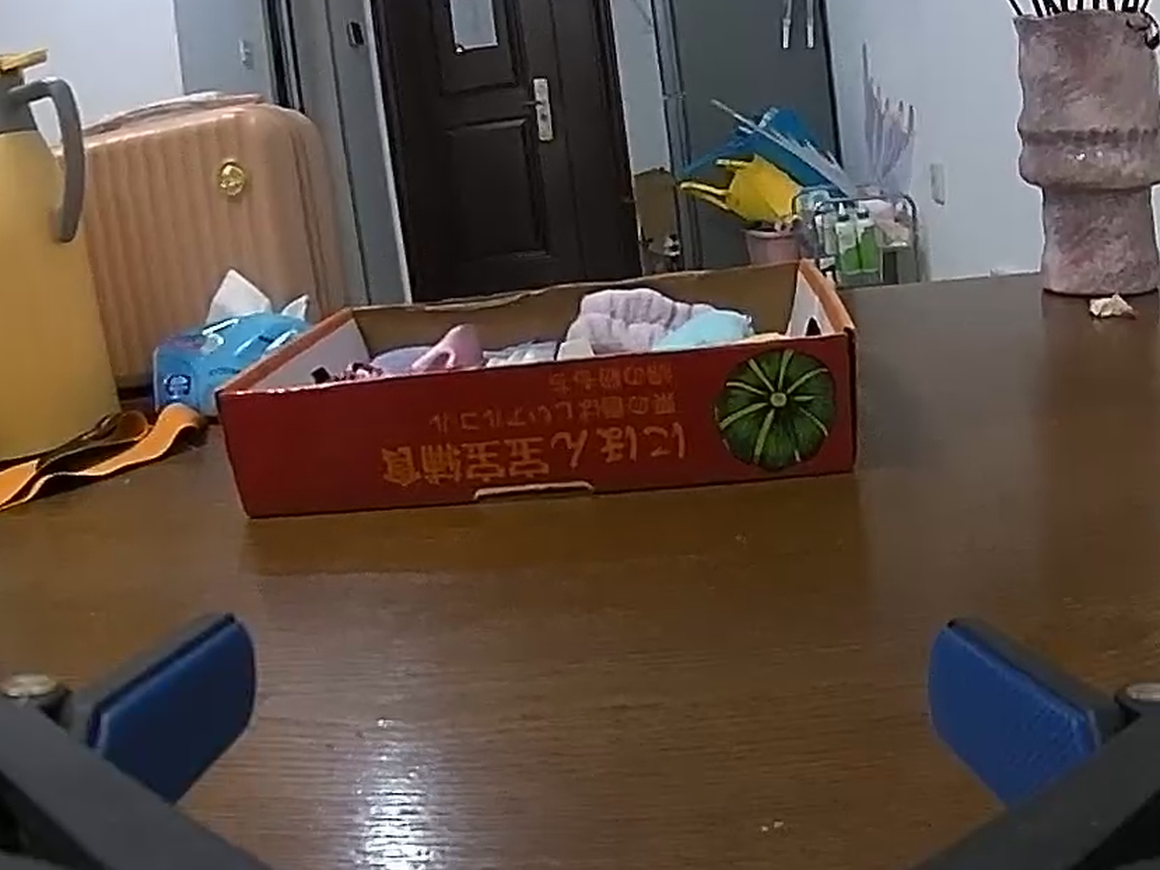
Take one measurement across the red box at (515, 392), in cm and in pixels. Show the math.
Physical size ≈ 32.6 cm
Edge pixels: (218, 417), (854, 365)
Apparent size = √((854 − 218)² + (417 − 365)²) = 638 px
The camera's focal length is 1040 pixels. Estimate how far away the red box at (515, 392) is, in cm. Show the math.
Distance = focal length × physical size / apparent size = 1040 × 32.6 / 638 = 53.1 cm
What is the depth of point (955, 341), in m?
0.718
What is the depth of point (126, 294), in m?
0.853
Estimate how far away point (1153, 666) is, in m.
0.295
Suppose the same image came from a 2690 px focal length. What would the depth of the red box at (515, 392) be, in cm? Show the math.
Distance = focal length × physical size / apparent size = 2690 × 32.6 / 638 = 137.5 cm
